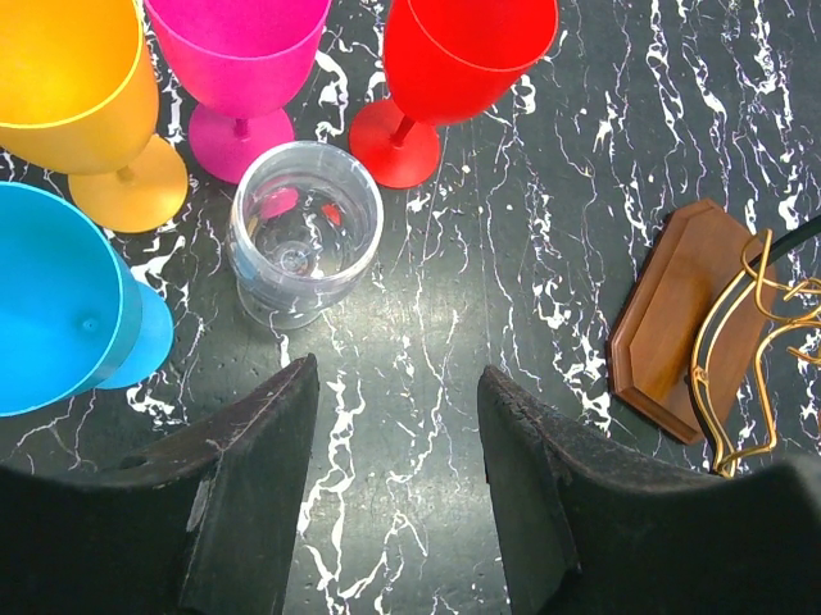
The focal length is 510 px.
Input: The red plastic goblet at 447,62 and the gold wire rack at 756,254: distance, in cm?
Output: It's about 38.6cm.
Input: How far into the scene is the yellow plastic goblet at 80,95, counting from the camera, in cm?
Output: Roughly 27.1cm.
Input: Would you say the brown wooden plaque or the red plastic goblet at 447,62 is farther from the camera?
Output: I'd go with the brown wooden plaque.
